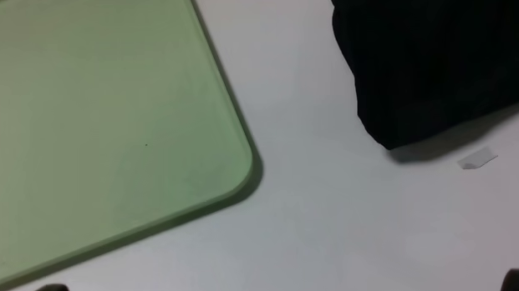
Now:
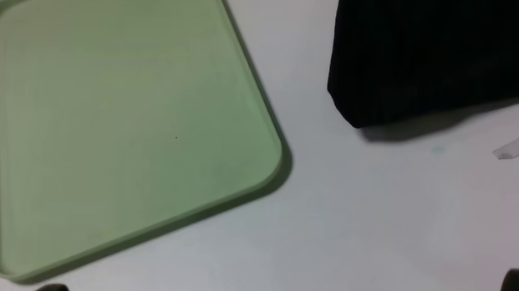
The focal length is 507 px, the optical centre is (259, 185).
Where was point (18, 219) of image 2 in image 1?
out of view
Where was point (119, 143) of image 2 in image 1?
[88, 150]
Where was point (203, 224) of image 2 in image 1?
[173, 232]
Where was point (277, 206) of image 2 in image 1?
[247, 214]
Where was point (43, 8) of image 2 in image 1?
[12, 12]
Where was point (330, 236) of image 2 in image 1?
[300, 244]
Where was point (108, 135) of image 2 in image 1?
[76, 142]
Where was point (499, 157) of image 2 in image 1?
[463, 167]
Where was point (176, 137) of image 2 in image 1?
[146, 145]
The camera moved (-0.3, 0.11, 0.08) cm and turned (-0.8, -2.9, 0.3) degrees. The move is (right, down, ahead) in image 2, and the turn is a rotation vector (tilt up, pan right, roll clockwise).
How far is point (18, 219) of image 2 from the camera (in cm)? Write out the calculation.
In image 1: out of view, so can't triangulate
Estimated depth ≈ 43.2 cm
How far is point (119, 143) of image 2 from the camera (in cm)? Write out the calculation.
In image 1: (88, 150)
Lens distortion: small
Corrected for the turn = (88, 150) rotated by (0.8, 2.9, -0.3) degrees = (116, 144)
Parallax in x = 116 − 119 = -3 px, too small to triangulate
Estimated depth ≈ 44.7 cm
